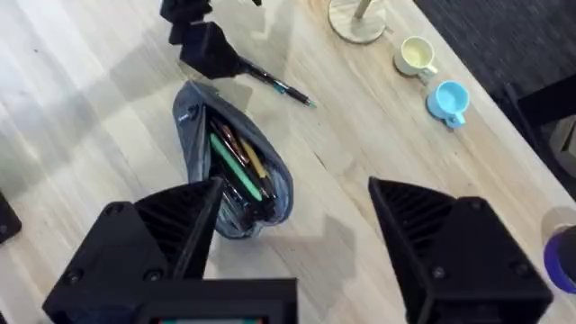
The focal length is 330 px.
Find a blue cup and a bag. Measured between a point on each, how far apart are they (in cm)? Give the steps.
Blue cup: pixel (448, 99), depth ≈ 53.1 cm
Bag: pixel (199, 103), depth ≈ 40.9 cm
Gap across the image ≈ 36.9 cm
Depth gap = 53.1 − 40.9 = 12.2 cm
Straight-line distance = √(gap across the image² + depth gap²) = √(36.9² + 12.2²) = 38.9 cm
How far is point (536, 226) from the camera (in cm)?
53.5
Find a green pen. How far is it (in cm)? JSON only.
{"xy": [217, 144], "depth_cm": 44.6}
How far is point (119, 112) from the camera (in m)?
0.48
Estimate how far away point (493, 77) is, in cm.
162.1
